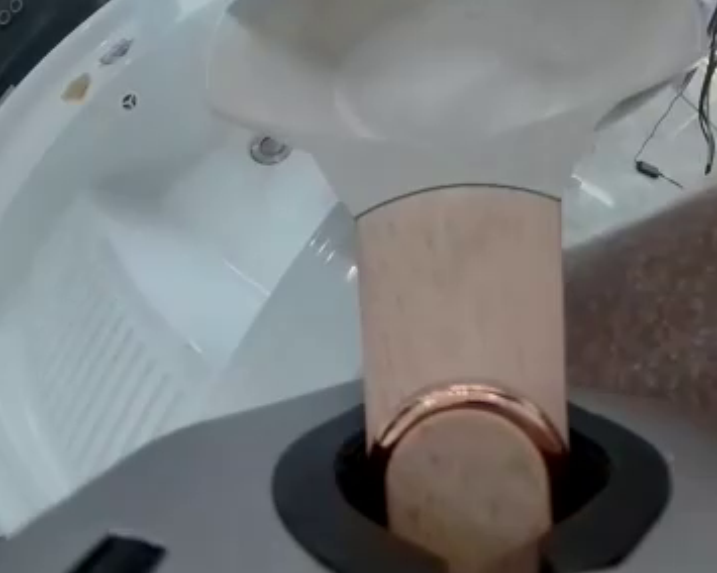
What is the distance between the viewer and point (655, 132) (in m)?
0.959

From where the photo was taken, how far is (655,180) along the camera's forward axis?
92.8 centimetres

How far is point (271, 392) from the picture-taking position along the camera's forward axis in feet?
0.610

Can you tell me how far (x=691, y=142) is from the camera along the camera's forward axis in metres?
0.913

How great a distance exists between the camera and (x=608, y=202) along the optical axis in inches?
37.33

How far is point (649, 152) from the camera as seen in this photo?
95.0cm

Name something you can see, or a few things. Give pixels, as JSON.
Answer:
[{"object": "smooth wooden handle", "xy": [459, 289]}, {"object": "pan", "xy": [465, 55]}]

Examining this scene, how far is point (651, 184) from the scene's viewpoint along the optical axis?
928 mm

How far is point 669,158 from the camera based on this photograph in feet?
3.046
